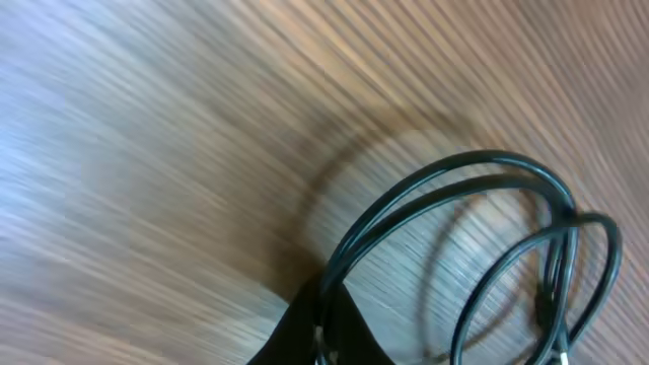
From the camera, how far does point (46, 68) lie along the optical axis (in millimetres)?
67

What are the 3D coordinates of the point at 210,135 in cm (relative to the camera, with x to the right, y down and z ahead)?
(-2.7, -1.1, 7.8)

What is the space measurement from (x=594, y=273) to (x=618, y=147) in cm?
4.8

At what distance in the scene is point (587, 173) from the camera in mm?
106

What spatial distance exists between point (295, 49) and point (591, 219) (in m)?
0.11

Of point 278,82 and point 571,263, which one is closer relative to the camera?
point 278,82

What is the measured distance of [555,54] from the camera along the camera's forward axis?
0.294 ft

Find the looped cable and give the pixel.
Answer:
[487, 153]

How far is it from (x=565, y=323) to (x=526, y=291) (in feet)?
0.08

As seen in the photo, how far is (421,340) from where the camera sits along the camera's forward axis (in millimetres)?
112

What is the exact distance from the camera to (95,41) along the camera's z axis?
0.07 meters

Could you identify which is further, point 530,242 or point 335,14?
point 530,242

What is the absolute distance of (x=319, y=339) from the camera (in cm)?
8.0

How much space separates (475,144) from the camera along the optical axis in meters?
0.09

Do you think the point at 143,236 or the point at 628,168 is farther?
the point at 628,168

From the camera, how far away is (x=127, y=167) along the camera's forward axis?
7.7 cm

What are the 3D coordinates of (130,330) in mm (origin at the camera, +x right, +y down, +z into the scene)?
(-54, 41, 91)

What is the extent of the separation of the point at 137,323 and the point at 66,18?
0.250 feet
